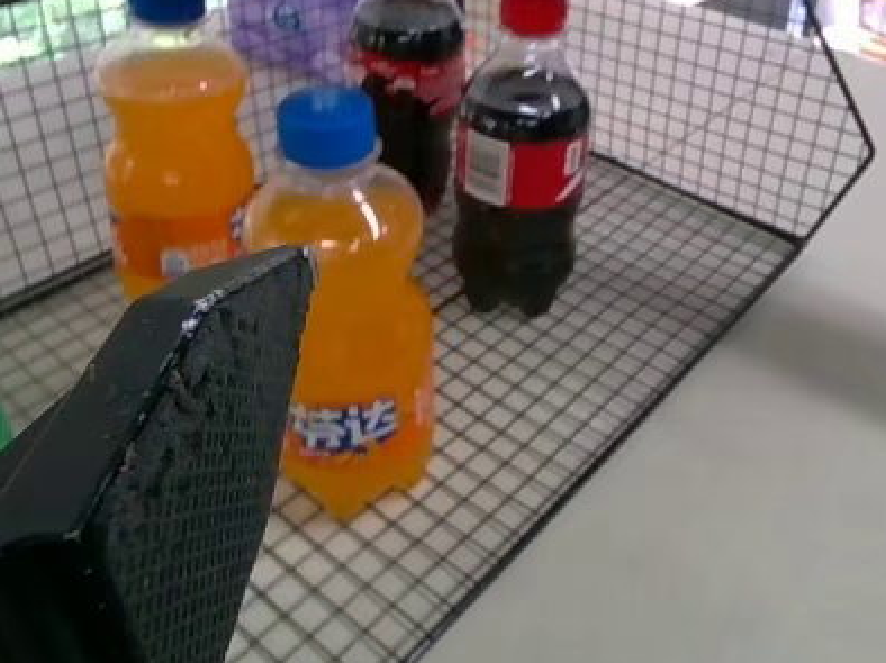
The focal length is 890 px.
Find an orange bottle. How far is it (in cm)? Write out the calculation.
Pixel: (169, 79)
Edge pixels: (115, 137), (236, 127)
Apparent size = √((236 - 115)² + (137 - 127)²) = 121 px
Physical size ≈ 4.4 cm
Distance from the camera = focal length × physical size / apparent size = 890 × 4.4 / 121 = 32.4 cm
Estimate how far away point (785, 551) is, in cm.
31.7
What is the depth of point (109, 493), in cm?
5.8
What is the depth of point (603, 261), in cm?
46.2
